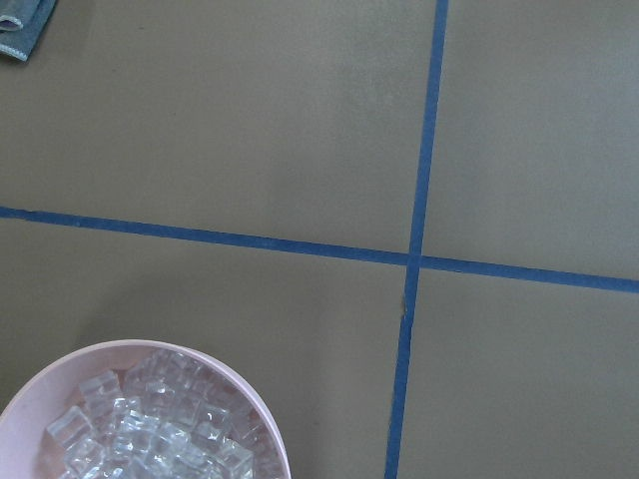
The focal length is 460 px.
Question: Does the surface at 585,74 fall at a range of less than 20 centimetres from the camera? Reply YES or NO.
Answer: NO

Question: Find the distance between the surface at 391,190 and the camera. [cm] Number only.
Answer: 38.7

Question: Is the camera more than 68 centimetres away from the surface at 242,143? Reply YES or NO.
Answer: NO

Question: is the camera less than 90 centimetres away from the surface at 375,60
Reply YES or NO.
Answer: YES

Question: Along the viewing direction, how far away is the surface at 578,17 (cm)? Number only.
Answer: 39.0

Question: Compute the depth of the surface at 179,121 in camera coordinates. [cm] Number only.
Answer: 40.5

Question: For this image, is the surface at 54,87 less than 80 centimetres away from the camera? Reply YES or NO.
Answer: YES

